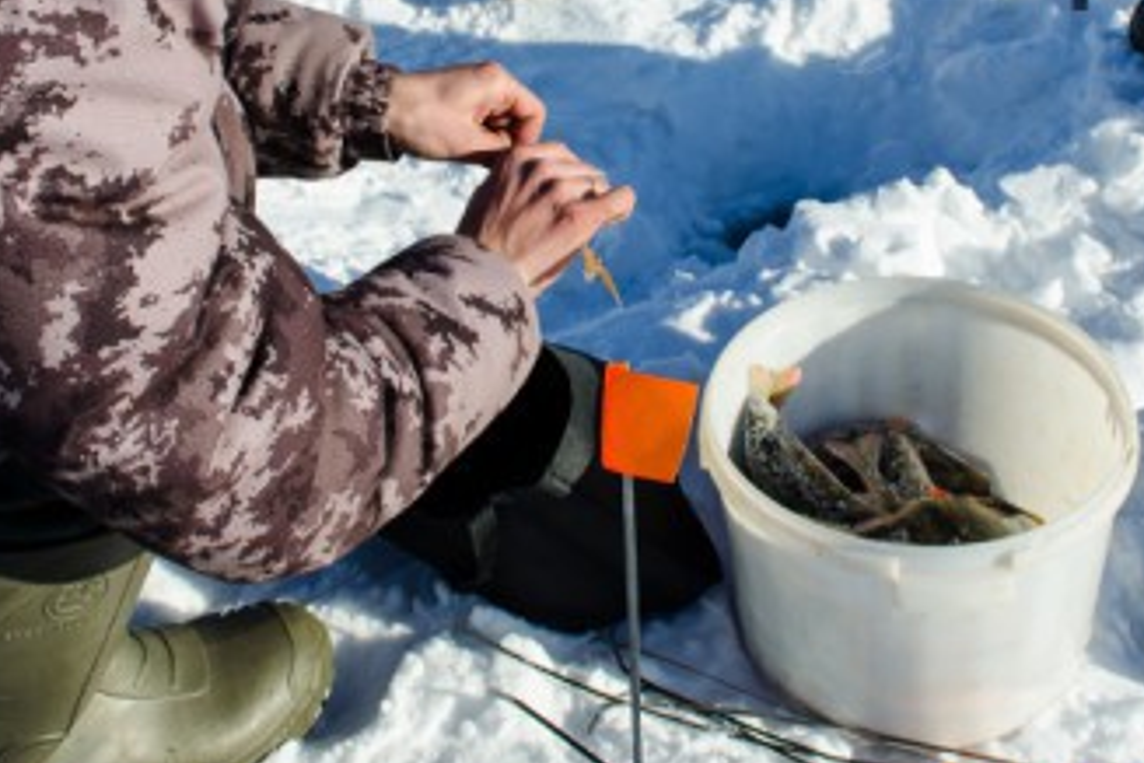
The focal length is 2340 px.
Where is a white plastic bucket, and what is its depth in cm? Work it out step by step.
Position in the image: (907, 593)
Opposite edges: (918, 736), (939, 281)
Size in pixels = sqrt((939 - 918)^2 + (736 - 281)^2) = 455 px
True size: about 28.6 cm
Depth = focal length * true size / size in pixels = 2340 * 28.6 / 455 = 147.1 cm
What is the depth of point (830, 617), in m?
1.437
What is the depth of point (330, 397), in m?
1.216
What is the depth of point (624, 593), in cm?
154.9
